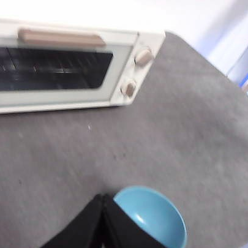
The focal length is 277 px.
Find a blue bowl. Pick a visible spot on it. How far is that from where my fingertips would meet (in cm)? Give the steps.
Where the fingertips would meet: pixel (104, 214), depth ≈ 12.3 cm
Blue bowl: pixel (155, 214), depth ≈ 46.3 cm
Forward = object depth - fingertip depth = 46.3 - 12.3 = 34.0 cm
Right of the fingertips ≈ 8.9 cm
Down from the fingertips ≈ 8.2 cm
Straight-line distance = sqrt(forward^2 + right^2 + down^2) = sqrt(34.0^2 + 8.9^2 + 8.2^2) = 36.1 cm
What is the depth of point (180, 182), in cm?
56.4
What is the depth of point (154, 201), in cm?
46.2
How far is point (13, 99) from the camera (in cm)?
49.0
